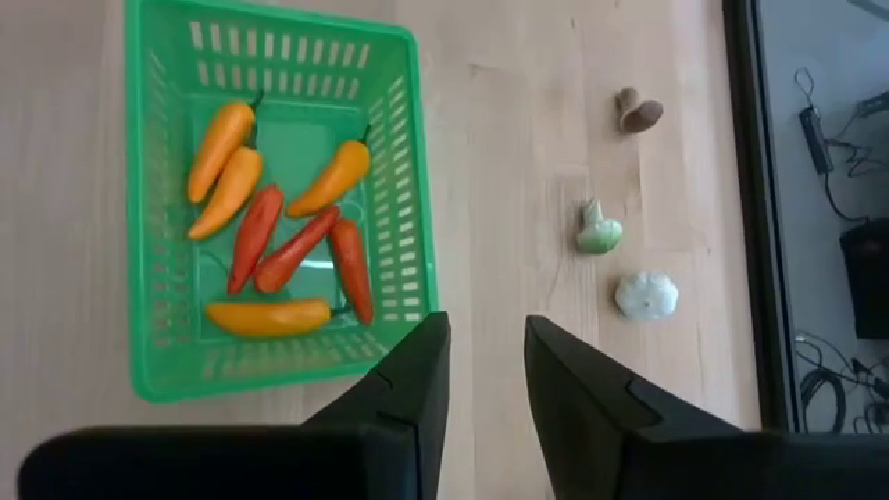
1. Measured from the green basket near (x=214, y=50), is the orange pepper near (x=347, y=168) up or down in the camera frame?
down
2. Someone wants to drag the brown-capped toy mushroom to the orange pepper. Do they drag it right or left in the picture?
left
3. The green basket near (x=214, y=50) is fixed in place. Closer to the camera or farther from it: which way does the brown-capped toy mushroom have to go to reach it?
closer
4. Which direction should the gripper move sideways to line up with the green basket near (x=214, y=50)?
left
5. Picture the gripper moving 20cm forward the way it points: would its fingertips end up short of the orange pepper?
nope
